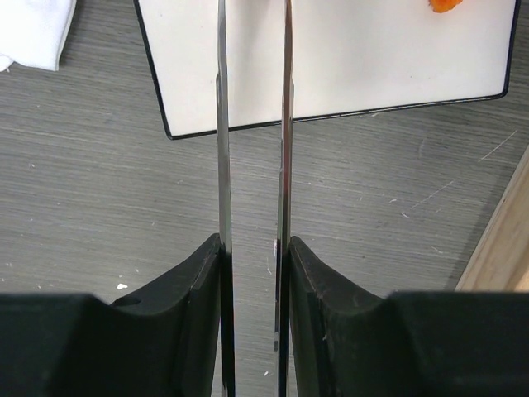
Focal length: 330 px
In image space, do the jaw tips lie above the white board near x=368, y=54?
No.
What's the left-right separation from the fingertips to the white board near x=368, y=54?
Right: 67 millimetres.
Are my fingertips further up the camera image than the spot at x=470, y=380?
Yes.
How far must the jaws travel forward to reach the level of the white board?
111 millimetres.
